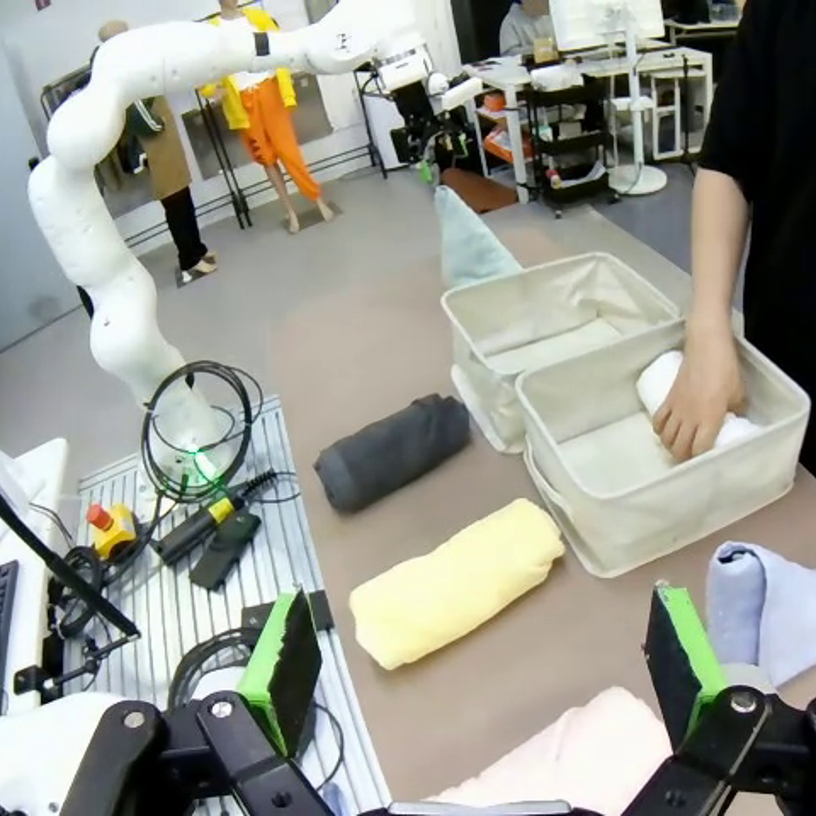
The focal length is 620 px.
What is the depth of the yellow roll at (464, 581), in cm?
63.9
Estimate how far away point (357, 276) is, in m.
3.041
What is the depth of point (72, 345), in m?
3.136
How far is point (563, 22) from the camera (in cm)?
265.6
